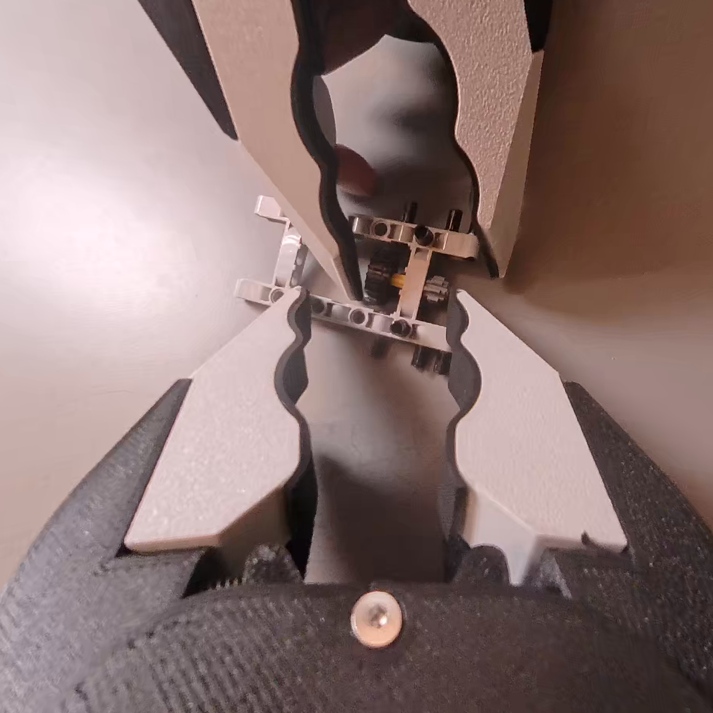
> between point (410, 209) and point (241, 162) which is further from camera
point (241, 162)
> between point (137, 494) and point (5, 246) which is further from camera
point (5, 246)
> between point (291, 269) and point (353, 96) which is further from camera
point (353, 96)
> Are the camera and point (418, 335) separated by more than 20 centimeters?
no
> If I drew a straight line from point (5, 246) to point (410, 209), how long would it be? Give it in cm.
about 18.6 centimeters
